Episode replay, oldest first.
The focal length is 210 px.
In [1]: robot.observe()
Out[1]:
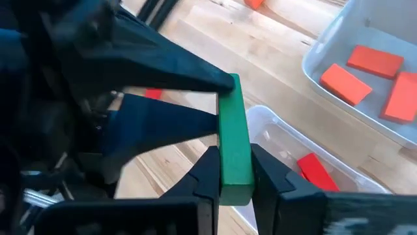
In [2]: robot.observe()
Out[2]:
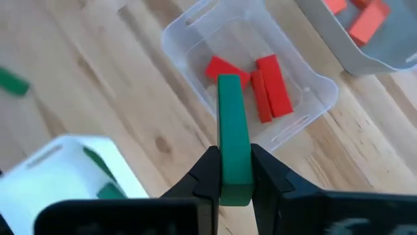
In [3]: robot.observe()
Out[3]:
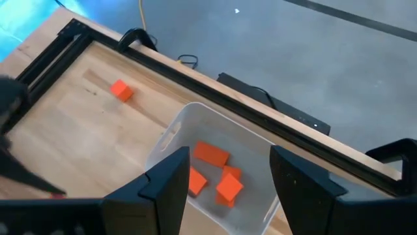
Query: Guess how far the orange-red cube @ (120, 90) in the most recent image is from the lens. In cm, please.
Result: 43.9 cm
